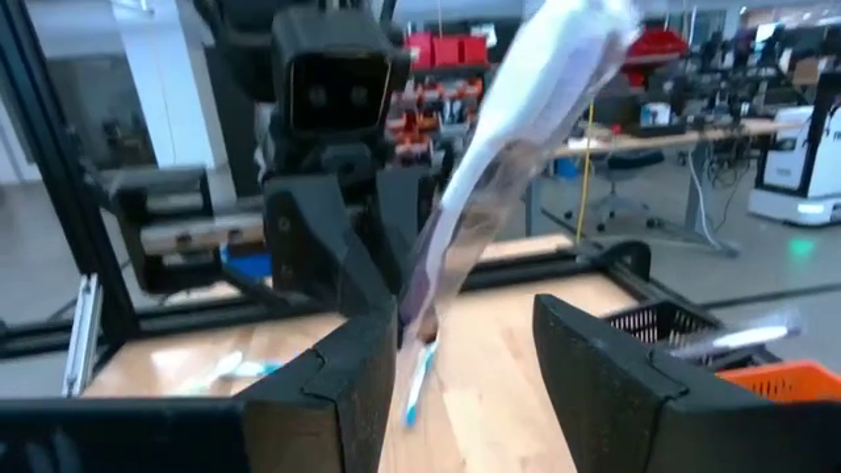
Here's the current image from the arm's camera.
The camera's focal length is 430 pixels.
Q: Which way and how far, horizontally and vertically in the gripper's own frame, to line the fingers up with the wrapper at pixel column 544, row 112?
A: right: 0.020 meters, up: 0.048 meters
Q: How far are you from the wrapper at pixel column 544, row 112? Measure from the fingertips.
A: about 0.054 meters
